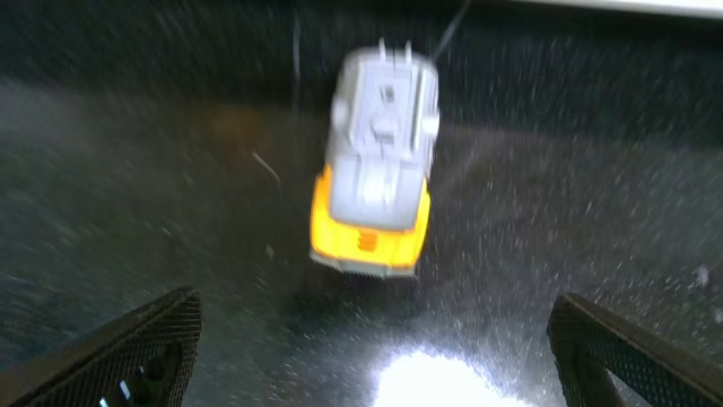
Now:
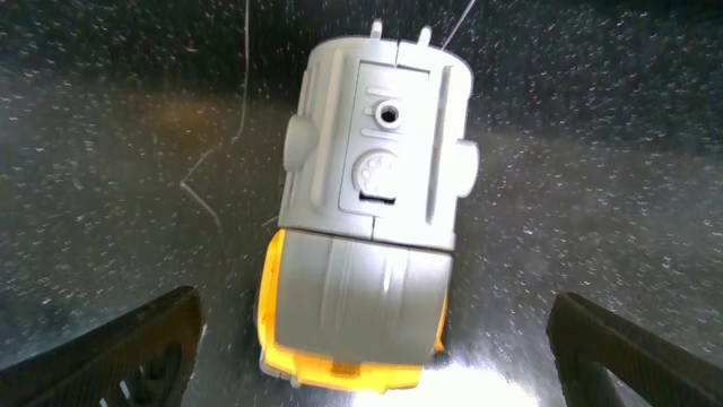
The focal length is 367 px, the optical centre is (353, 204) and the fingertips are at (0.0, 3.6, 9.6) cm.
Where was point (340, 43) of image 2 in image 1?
[361, 58]
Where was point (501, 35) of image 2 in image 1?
[469, 53]
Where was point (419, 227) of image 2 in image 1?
[406, 152]
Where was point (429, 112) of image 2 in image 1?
[411, 93]
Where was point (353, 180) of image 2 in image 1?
[371, 128]
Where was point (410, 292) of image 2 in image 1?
[401, 186]
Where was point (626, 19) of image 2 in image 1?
[556, 42]
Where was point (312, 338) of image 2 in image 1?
[349, 213]
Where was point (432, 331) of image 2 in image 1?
[413, 208]
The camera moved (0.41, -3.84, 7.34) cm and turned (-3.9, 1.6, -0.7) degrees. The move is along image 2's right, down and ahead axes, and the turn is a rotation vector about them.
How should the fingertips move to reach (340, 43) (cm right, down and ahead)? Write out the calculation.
Same point in image 1: (361, 58)
Lens distortion: small
With the camera's turn undone = (361, 58) rotated by (3.9, -1.6, 0.7) degrees = (353, 28)
Shift in y = 28 - 43 = -15 px
Pixels from centre = 28 - 204 = -176 px
Depth = (focal length * move down - pixels from centre * move ahead) / shift = (367 * (-3.84) - (-176) * 7.34) / (-15) = (-1409.28 - (-1291.84)) / (-15) = -117.44 / (-15) = 7.8 cm
Right of the camera = (x - centre x) * depth / focal length = (340 - 353) * 7.8 / 367 = -0.3 cm
Down from the camera = (y - centre y) * depth / focal length = (43 - 204) * 7.8 / 367 = -3.4 cm
From the fingertips = (right, down, depth) - fingertips = (-0.3, -3.4, 7.8) - (0.0, 3.6, 9.6) = (-0.3, -7.0, -1.8) cm
If I closed now, would that point be between the fingertips? no
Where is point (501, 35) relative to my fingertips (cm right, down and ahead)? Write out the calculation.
Same point in image 1: (469, 53)
Lens distortion: small
With the camera's turn undone = (469, 53) rotated by (3.9, -1.6, 0.7) degrees = (463, 26)
Shift in x = 463 - 501 = -38 px
Pixels from centre = 463 - 353 = 110 px
Depth = (focal length * move right - pixels from centre * move ahead) / shift = (367 * 0.41 - 110 * 7.34) / (-38) = (150.47 - 807.4) / (-38) = -656.93 / (-38) = 17.3 cm
Right of the camera = (x - centre x) * depth / focal length = (501 - 353) * 17.3 / 367 = 7.0 cm
Down from the camera = (y - centre y) * depth / focal length = (35 - 204) * 17.3 / 367 = -8.0 cm
From the fingertips = (right, down, depth) - fingertips = (7.0, -8.0, 17.3) - (0.0, 3.6, 9.6) = (7.0, -11.6, 7.7) cm
If I closed now, would that point be between the fingertips? no
